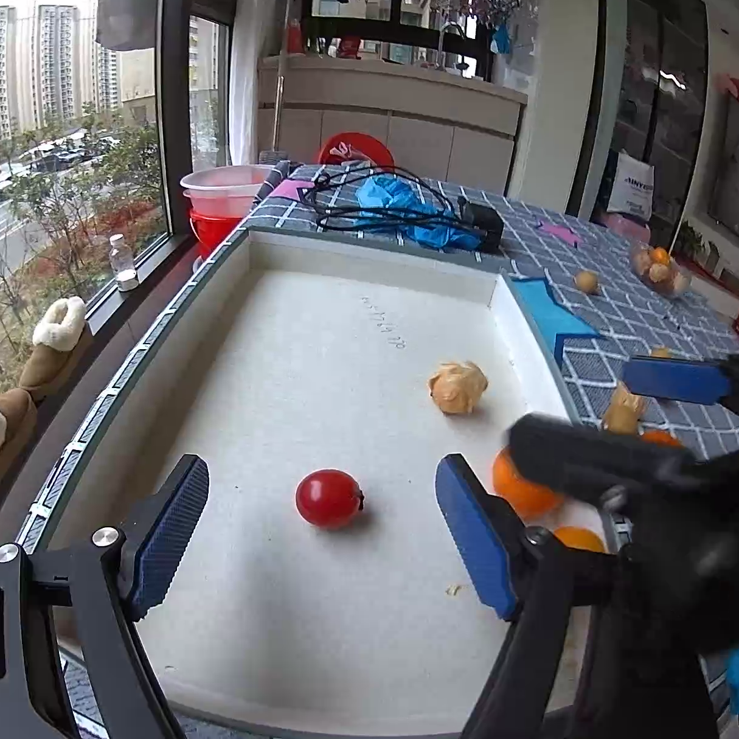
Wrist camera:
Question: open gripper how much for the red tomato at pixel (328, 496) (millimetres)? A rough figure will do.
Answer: 23 mm

